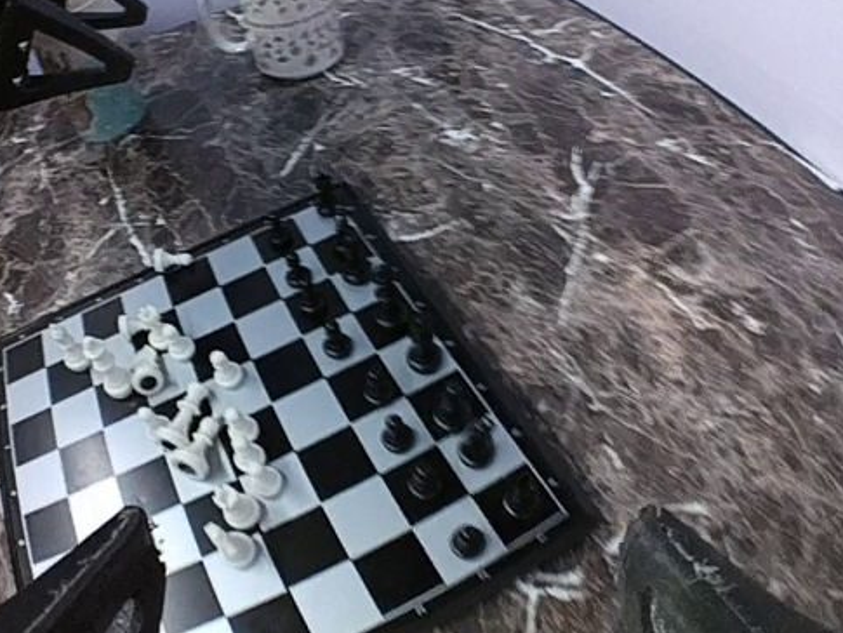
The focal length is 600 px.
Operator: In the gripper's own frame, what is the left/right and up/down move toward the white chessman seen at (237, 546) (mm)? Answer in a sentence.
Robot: The offset is 68 mm to the left and 136 mm down.
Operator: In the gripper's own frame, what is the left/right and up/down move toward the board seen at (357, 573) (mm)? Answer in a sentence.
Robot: The offset is 15 mm to the left and 150 mm down.
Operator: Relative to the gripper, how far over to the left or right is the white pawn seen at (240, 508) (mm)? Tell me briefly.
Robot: Estimate: 68 mm to the left.
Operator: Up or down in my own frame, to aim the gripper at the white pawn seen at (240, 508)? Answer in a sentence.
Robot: In the gripper's own frame, pointing straight at the white pawn seen at (240, 508) requires the gripper to move down.
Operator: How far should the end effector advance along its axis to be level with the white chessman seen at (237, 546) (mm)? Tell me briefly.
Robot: 93 mm ahead.
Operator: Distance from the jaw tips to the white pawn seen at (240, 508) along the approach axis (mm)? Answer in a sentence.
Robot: I'd say 110 mm.
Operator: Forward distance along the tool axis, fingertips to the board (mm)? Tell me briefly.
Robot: 92 mm ahead.
